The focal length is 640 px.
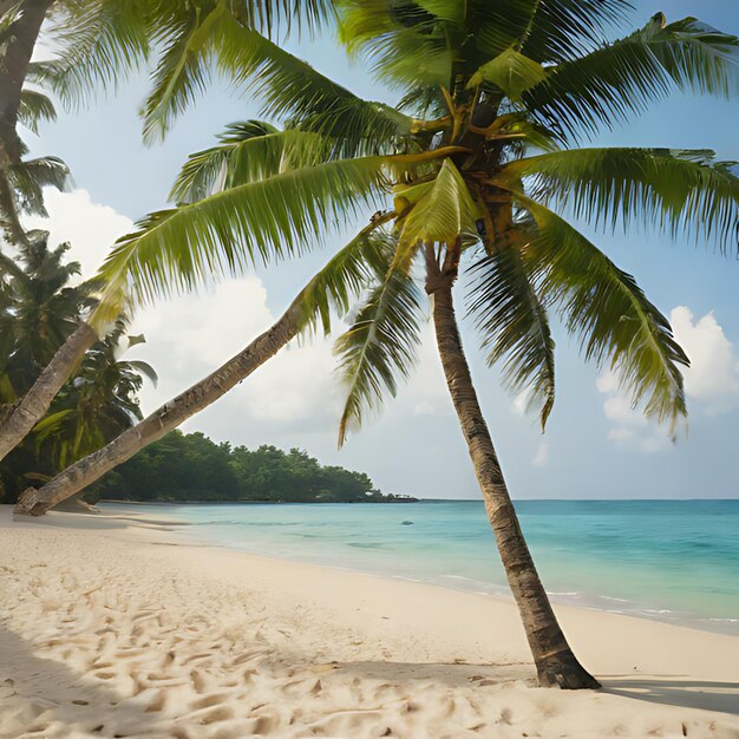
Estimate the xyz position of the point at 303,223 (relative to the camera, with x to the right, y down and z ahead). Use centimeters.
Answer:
(-53, -117, 516)

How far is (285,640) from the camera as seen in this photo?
5.51 metres

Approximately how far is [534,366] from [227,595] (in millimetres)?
4479

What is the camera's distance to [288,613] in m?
6.96

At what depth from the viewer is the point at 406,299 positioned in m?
7.48

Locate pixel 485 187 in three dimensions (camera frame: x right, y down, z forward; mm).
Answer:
(1004, -1575, 5555)

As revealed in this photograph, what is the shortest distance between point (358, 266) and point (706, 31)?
3565mm

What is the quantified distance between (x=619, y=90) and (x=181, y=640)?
5840mm

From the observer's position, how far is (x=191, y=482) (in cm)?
6128

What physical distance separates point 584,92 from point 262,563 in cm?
993

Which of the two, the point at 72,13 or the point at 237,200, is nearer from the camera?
the point at 237,200

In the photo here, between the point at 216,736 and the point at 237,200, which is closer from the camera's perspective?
the point at 216,736

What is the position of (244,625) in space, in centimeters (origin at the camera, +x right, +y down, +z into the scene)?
(-116, 238, 598)

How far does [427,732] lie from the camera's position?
3189 millimetres

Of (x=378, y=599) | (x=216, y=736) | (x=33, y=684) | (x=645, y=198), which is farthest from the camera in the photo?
(x=378, y=599)

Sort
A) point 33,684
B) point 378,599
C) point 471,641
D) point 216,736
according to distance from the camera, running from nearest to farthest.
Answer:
point 216,736 < point 33,684 < point 471,641 < point 378,599

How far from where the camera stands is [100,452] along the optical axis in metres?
7.25

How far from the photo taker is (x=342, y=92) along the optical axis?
240 inches

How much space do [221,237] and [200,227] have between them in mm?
177

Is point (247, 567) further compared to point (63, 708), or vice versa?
point (247, 567)

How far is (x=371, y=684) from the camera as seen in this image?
159 inches

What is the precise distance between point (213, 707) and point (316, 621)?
3413 millimetres

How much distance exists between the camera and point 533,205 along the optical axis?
557cm
